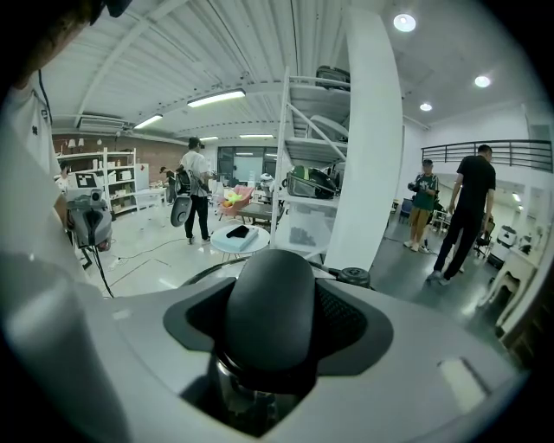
Straight-line distance, the surface at <326, 167> to the surface at <370, 157>: 4.5 ft.
Straight-line distance, the surface at <376, 240> to the surface at <331, 170>: 4.4 ft.
Straight-line distance, the surface at <384, 224> to the surface at <241, 142>: 18.4 ft.
Relative to the camera, the surface at <376, 240> sits at a depth of 2.2 ft.
The surface at <253, 120> appears at a camera distance of 11.9 ft.
The surface at <370, 157> sits 1.8 ft from the camera.
